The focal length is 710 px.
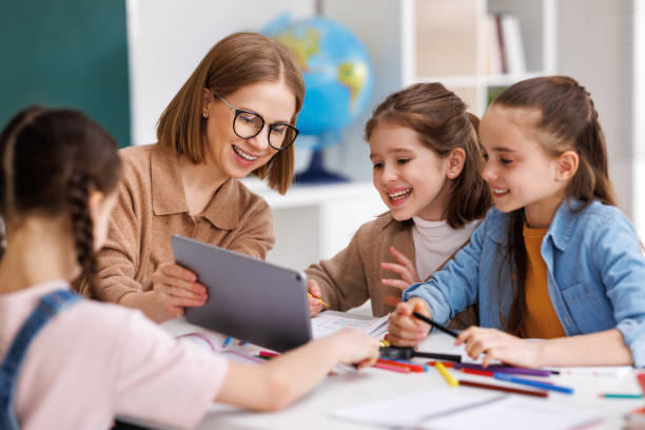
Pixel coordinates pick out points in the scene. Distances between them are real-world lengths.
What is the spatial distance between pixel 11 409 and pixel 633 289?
0.93 m

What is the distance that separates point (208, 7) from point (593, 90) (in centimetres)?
252

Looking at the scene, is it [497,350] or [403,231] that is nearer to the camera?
[497,350]

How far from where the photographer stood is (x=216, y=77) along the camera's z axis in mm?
1613

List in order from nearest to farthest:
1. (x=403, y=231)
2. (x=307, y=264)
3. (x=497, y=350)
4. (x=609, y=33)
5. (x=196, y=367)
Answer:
1. (x=196, y=367)
2. (x=497, y=350)
3. (x=403, y=231)
4. (x=307, y=264)
5. (x=609, y=33)

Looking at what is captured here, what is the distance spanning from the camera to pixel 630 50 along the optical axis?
4.25 m

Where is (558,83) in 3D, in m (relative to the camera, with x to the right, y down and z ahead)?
(0.43, -0.24, 1.30)

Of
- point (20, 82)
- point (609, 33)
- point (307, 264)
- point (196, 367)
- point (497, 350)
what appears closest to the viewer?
point (196, 367)

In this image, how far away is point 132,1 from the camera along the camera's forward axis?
2.78 metres

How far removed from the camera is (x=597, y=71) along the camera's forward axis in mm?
4371

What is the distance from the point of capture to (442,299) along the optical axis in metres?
1.41

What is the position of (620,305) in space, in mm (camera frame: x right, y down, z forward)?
(484, 146, 1150)

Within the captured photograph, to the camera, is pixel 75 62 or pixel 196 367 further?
pixel 75 62

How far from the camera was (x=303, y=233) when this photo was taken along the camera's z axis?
10.6 feet

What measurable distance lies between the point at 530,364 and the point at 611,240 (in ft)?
0.96

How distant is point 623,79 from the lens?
432 cm

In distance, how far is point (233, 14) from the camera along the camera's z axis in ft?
10.8

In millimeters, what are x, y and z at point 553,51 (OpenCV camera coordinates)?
(1422, -1007, 4352)

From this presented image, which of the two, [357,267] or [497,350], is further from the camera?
[357,267]

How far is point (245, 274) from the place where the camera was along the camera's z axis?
109 cm

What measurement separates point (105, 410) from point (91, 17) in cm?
204

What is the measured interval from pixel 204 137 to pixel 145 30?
1.44 m

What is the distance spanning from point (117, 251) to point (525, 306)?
0.85 metres
